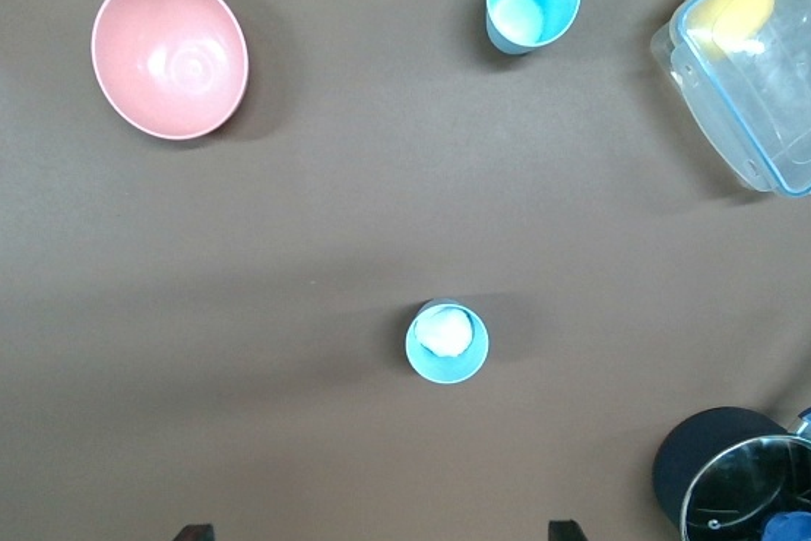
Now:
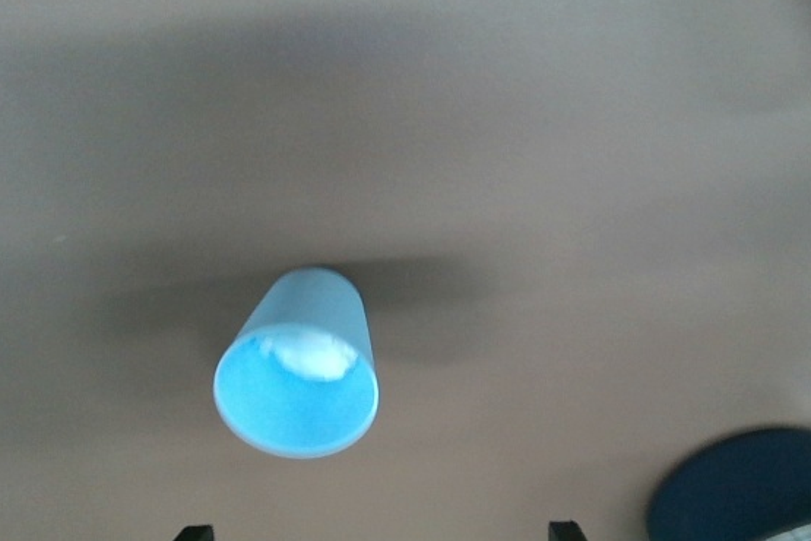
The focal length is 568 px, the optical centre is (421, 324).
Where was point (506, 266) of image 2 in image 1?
[549, 298]
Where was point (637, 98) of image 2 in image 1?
[611, 208]
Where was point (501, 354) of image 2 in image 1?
[549, 353]
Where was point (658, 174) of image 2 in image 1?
[626, 246]
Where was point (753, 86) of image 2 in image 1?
[667, 202]
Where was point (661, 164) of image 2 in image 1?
[627, 241]
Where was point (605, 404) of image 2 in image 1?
[614, 389]
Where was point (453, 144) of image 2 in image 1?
[521, 231]
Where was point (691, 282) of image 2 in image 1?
[654, 308]
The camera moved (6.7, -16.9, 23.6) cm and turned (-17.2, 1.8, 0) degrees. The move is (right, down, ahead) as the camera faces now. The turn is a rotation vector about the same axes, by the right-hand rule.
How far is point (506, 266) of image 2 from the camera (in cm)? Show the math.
Match in image 1: (549, 298)
Lens distortion: small
With the camera's turn undone = (549, 298) rotated by (17.2, -1.8, 0) degrees = (538, 120)
Shift in y = 120 - 266 = -146 px
Pixels from centre = 120 - 324 = -204 px
Depth = (focal length * move down - pixels from centre * move ahead) / shift = (568 * (-16.9) - (-204) * 23.6) / (-146) = (-9599.2 - (-4814.4)) / (-146) = -4784.8 / (-146) = 32.8 cm
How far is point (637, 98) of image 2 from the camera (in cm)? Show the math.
Match in image 1: (611, 208)
Lens distortion: small
With the camera's turn undone = (611, 208) rotated by (17.2, -1.8, 0) degrees = (612, 15)
Shift in y = 15 - 98 = -83 px
Pixels from centre = 15 - 324 = -309 px
Depth = (focal length * move down - pixels from centre * move ahead) / shift = (568 * (-16.9) - (-309) * 23.6) / (-83) = (-9599.2 - (-7292.4)) / (-83) = -2306.8 / (-83) = 27.8 cm
